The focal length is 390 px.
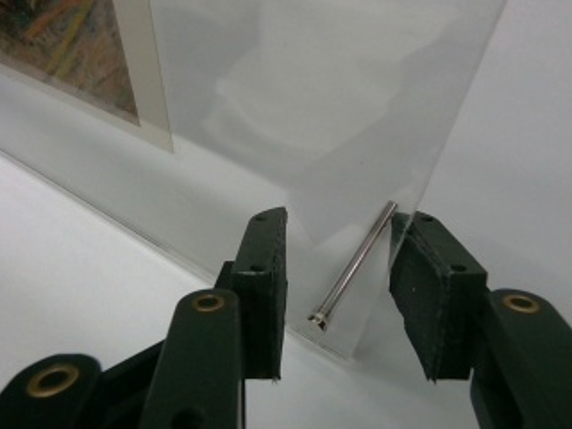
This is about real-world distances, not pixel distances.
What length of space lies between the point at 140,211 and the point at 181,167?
0.097 ft

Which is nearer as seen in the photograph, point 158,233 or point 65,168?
point 158,233

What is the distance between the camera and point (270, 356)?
7.8 centimetres

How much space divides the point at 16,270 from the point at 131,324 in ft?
0.19

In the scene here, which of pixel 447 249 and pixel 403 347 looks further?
pixel 403 347

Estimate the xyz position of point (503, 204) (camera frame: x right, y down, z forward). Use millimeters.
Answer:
(94, -4, 163)

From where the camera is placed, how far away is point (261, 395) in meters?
0.13

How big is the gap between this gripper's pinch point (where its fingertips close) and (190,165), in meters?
0.11

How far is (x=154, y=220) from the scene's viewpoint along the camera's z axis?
0.577 ft

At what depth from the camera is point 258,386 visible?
0.444ft

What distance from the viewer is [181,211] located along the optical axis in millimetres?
177

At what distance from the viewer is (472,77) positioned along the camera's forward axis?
20.1 cm

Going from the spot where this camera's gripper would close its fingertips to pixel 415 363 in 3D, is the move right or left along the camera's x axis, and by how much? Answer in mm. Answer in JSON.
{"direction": "right", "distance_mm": 31}

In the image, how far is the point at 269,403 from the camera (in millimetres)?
132

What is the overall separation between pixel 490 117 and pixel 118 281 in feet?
0.62

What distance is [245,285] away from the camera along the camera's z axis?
2.94 inches

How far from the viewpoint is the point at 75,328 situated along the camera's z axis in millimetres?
151

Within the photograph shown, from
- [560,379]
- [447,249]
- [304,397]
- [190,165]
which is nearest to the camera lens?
[560,379]

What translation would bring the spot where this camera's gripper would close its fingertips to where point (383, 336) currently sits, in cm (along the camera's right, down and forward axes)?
(2.1, 3.9, 3.0)

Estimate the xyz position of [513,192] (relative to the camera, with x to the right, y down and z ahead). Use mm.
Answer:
(101, -10, 166)

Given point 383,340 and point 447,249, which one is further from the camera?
point 383,340

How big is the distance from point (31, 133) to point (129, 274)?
11.0cm

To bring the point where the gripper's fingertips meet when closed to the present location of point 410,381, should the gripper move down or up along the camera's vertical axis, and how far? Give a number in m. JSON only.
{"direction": "down", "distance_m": 0.052}

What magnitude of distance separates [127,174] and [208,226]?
0.05 metres

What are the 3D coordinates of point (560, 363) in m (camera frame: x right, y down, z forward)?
(0.039, 0.021, 0.053)

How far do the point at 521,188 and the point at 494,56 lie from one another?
9.1 cm

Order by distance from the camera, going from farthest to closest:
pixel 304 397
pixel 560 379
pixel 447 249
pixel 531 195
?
1. pixel 531 195
2. pixel 304 397
3. pixel 447 249
4. pixel 560 379
